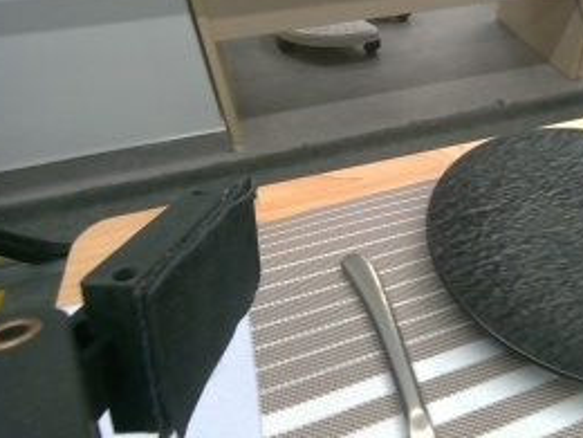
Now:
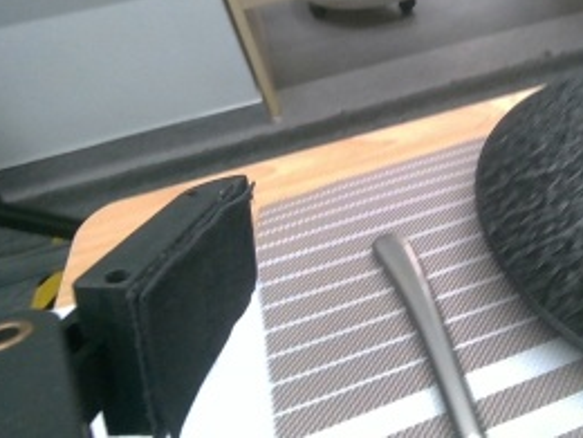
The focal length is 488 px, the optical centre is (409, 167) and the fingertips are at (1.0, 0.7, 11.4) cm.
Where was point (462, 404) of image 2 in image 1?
[409, 385]
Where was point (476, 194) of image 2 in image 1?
[427, 225]
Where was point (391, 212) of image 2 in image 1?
[355, 237]
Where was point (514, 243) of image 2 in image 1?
[455, 264]
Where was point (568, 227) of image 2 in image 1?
[497, 254]
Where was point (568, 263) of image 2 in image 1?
[495, 281]
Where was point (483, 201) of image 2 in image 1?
[431, 230]
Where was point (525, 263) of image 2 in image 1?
[461, 279]
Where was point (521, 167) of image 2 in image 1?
[463, 205]
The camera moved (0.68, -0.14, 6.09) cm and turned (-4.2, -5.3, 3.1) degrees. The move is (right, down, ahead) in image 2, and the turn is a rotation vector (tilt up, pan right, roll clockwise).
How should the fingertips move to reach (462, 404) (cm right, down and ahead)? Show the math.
Same point in image 1: (409, 385)
Lens distortion: small
With the camera's turn undone = (409, 385) rotated by (4.2, 5.3, -3.1) degrees = (464, 343)
Parallax in y = 343 - 404 = -61 px
Pixels from centre = 343 - 167 = 176 px
Depth = (focal length × move down - pixels from centre × move ahead) / parallax = (488 × (-0.14) - 176 × 6.09) / (-61) = (-68.32 - 1071.84) / (-61) = -1140.16 / (-61) = 18.7 cm
Right of the camera = (x - centre x) × depth / focal length = (462 - 409) × 18.7 / 488 = 2.0 cm
Down from the camera = (y - centre y) × depth / focal length = (404 - 167) × 18.7 / 488 = 9.1 cm
Offset = (right, down, depth) - fingertips = (2.0, 9.1, 18.7) - (1.0, 0.7, 11.4) = (1.0, 8.4, 7.3) cm
Between the fingers? no
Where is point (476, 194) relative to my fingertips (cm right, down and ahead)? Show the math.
Same point in image 1: (427, 225)
Lens distortion: small
With the camera's turn undone = (427, 225) rotated by (4.2, 5.3, -3.1) degrees = (474, 187)
Parallax in y = 187 - 194 = -7 px, too small to triangulate
Estimated depth ≈ 23.6 cm
Right of the camera = (x - centre x) × depth / focal length = (476 - 409) × 23.6 / 488 = 3.2 cm
Down from the camera = (y - centre y) × depth / focal length = (194 - 167) × 23.6 / 488 = 1.3 cm
Offset = (right, down, depth) - fingertips = (3.2, 1.3, 23.6) - (1.0, 0.7, 11.4) = (2.2, 0.6, 12.2) cm
Between the fingers? no
